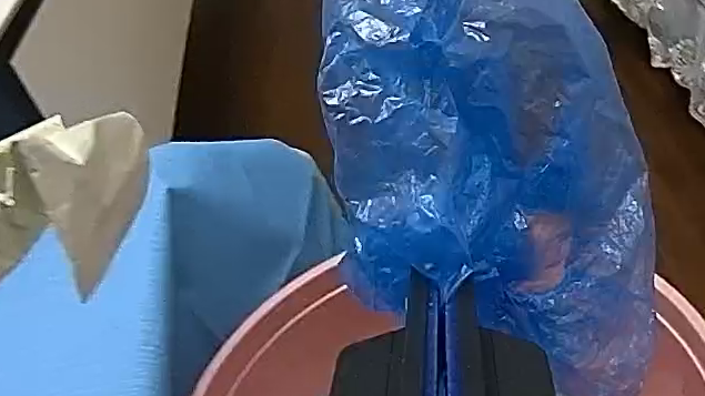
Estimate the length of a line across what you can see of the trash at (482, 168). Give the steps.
True size: about 5.9 cm
Edge pixels: (338, 190), (638, 146)
Size in the image = sqrt((638 - 338)^2 + (190 - 146)^2) = 303 px
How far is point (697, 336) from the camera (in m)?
0.265
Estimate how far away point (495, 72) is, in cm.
11.7
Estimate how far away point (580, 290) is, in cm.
12.6
